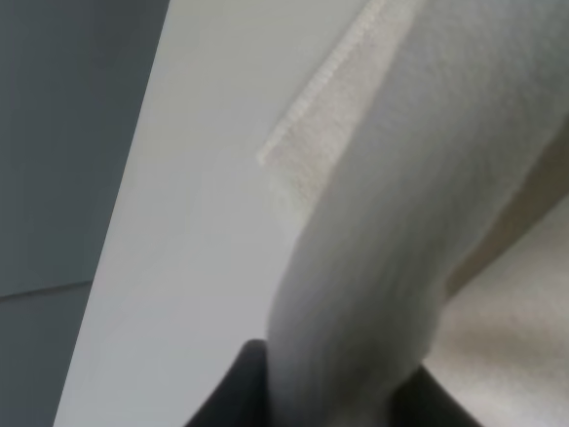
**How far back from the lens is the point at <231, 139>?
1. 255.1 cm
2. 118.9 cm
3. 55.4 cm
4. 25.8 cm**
4

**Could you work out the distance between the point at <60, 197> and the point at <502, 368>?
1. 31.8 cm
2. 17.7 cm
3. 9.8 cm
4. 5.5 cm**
1

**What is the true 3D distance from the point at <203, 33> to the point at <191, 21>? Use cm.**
0.9 cm

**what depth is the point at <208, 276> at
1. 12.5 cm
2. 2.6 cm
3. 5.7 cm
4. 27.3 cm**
4

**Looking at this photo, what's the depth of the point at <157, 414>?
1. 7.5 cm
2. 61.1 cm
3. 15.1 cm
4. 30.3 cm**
4

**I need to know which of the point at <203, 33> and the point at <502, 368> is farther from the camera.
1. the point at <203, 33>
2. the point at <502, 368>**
1

